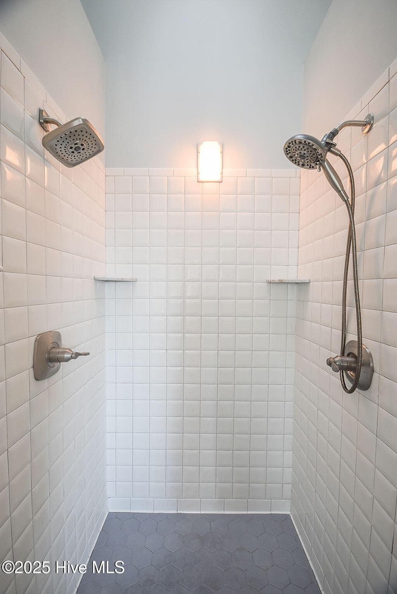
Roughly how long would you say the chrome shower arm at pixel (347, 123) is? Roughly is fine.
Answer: 7 inches
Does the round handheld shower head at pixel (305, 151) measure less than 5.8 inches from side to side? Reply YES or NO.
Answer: YES
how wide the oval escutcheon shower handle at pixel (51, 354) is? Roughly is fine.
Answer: 6 inches
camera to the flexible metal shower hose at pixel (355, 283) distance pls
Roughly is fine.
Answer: 41 inches
